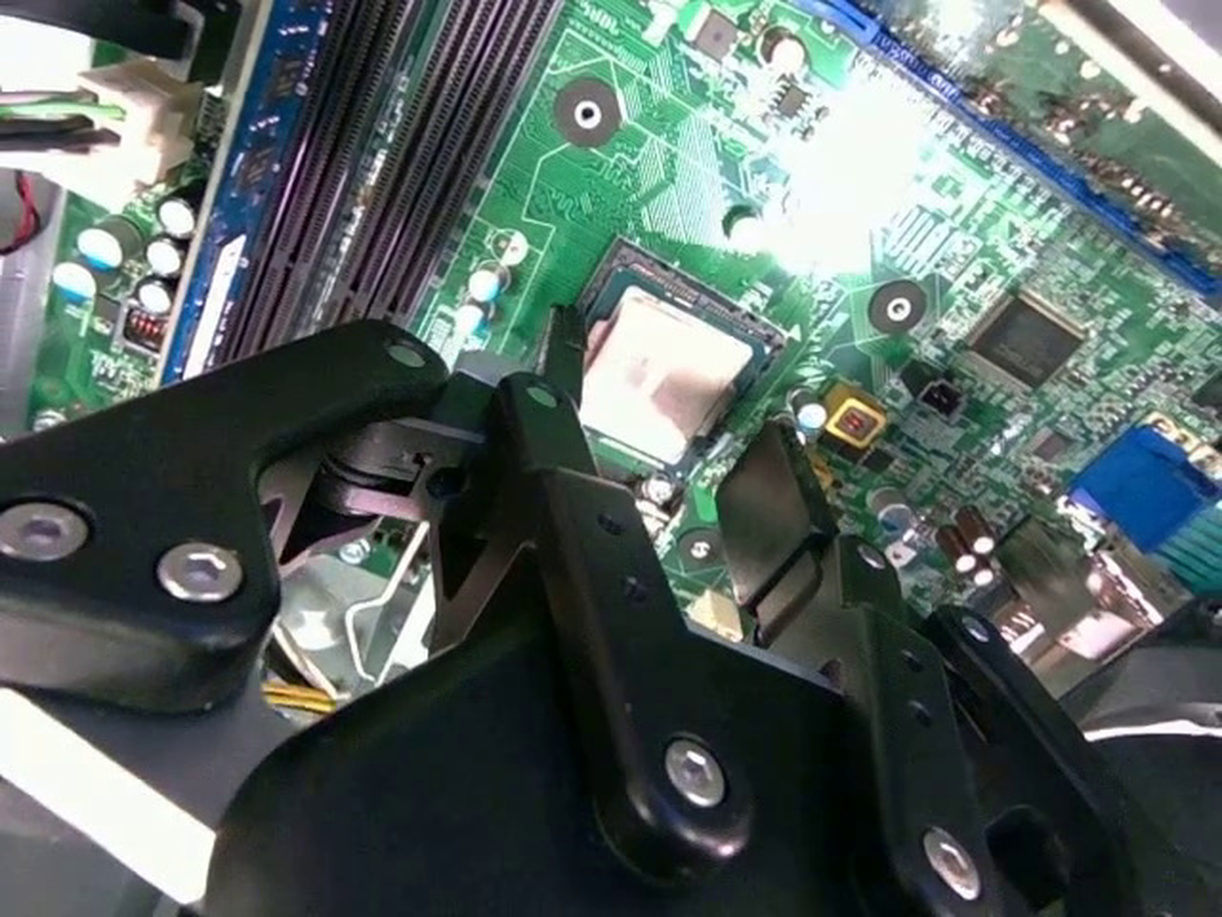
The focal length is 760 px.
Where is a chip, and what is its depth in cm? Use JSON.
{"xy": [1024, 342], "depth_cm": 16.1}
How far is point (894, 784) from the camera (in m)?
0.07
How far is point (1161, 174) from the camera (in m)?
0.09
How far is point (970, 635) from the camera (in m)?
0.12
